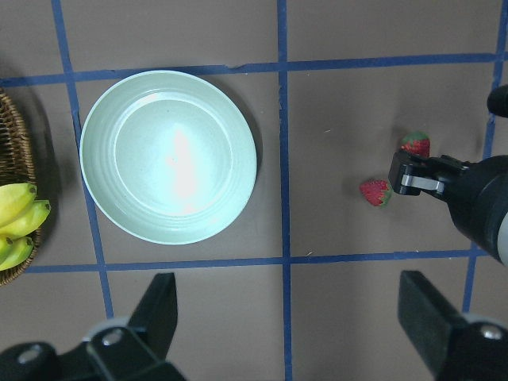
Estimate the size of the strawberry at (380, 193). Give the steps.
Physical span: about 3.3 cm
Edges: (362, 193), (391, 193)
Span in pixels = 391 - 362 = 29 px
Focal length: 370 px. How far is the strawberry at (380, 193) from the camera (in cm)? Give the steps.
Depth = focal length * physical span / span in pixels = 370 * 3.3 / 29 = 42.1 cm
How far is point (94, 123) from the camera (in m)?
0.408
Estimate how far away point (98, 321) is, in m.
0.503
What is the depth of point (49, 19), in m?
0.398
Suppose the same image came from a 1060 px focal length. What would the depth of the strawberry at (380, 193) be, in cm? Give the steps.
Depth = focal length * physical span / span in pixels = 1060 * 3.3 / 29 = 120.6 cm
